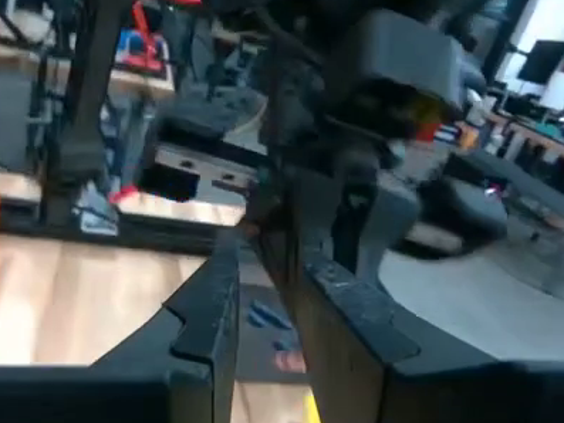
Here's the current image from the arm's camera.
- If I'm looking through this camera, how far away is the spot at [451, 111]? Measure in cm.
= 20.1
- closer to camera: the spot at [384, 179] or the spot at [424, 250]?
= spot at [384, 179]
- Work out which of the spot at [533, 351] and the spot at [46, 54] is closer to the camera.
= spot at [46, 54]
- How far does the camera sit from the spot at [283, 189]? Measure in cm.
= 20.0
- how far away is the spot at [451, 111] from the spot at [424, 250]
Measure in cm.
= 9.9
